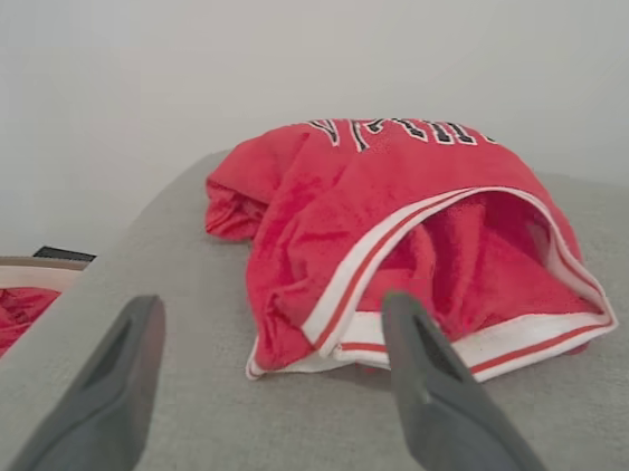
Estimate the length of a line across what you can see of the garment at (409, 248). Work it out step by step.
True span: about 16.6 cm
Edge pixels: (250, 248), (580, 248)
Span in the image = 580 - 250 = 330 px
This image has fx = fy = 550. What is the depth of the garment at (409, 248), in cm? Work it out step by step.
Depth = focal length * true span / span in the image = 550 * 16.6 / 330 = 27.7 cm
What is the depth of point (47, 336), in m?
0.311
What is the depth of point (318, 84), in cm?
67.1
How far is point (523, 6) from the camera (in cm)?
56.6
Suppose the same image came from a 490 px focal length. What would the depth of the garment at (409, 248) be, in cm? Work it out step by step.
Depth = focal length * true span / span in the image = 490 * 16.6 / 330 = 24.6 cm
